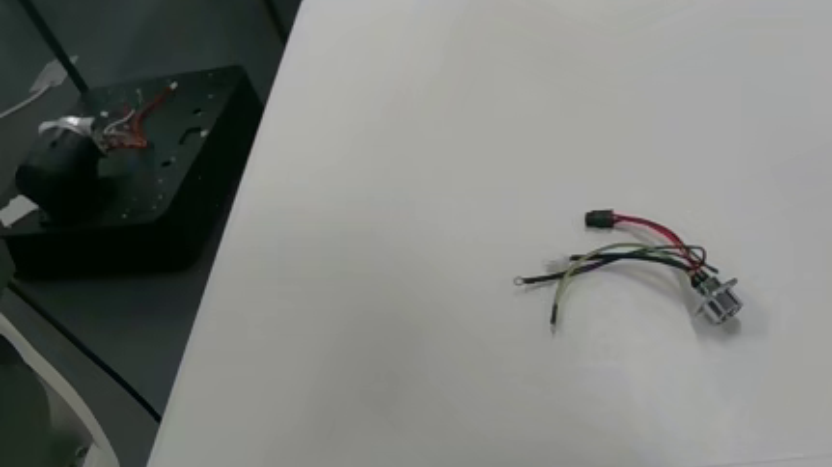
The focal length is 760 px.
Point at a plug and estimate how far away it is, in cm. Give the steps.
Pixel: (715, 303)
Opposite edges: (717, 278), (717, 323)
Size in the image = 323 - 278 = 45 px
Real size ≈ 3.6 cm
Depth = focal length × real size / size in the image = 760 × 3.6 / 45 = 60.8 cm
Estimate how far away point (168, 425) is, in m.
0.653
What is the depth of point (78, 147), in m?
1.846
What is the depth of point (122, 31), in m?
3.005
